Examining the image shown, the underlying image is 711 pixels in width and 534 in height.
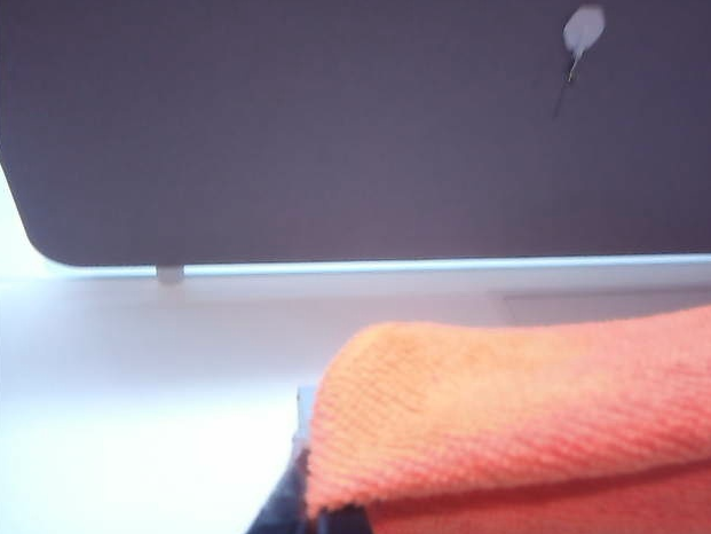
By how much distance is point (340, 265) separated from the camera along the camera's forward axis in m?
0.523

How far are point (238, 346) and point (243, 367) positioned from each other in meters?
0.022

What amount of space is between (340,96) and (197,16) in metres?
0.108

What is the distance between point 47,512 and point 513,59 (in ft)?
1.433

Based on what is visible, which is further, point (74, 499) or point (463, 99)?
point (463, 99)

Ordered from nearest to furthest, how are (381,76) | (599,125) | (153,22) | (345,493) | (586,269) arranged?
(345,493), (153,22), (381,76), (599,125), (586,269)

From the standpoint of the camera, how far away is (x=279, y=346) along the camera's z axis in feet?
1.452

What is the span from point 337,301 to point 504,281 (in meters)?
0.180

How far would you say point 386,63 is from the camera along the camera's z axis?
0.372 meters

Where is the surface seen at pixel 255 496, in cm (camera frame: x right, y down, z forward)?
(-6.5, 15.1, 34.7)

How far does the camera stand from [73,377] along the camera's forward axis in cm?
39.9

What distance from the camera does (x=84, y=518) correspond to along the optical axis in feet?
1.065

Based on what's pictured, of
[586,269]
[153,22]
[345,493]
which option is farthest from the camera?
[586,269]

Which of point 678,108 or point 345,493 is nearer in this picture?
point 345,493

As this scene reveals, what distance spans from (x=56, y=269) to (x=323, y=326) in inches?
9.71

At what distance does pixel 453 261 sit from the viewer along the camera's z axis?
0.524 metres

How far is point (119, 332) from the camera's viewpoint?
43.5 cm

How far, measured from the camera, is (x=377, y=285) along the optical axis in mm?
513

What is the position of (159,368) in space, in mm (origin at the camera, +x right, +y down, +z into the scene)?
(-153, 79, 413)

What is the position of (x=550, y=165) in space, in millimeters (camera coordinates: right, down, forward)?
(173, -90, 457)

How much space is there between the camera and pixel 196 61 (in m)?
0.350

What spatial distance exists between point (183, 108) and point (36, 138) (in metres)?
0.103

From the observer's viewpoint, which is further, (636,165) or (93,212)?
(636,165)
